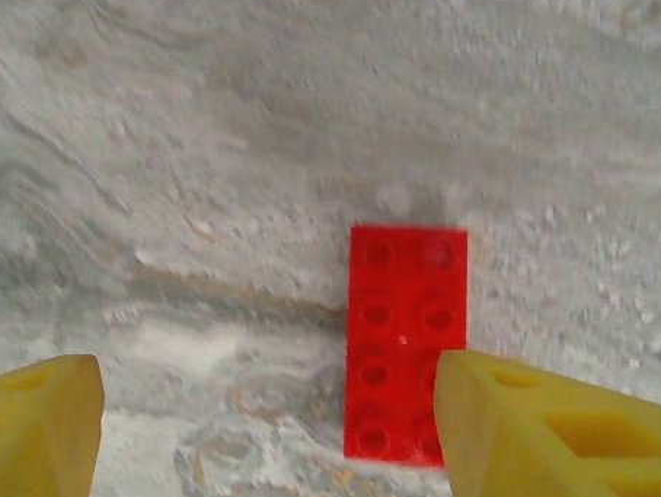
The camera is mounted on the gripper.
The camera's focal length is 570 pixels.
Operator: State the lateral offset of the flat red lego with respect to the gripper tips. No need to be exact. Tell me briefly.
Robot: It comes to 38 millimeters right.
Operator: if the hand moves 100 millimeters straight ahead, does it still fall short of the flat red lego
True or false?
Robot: false
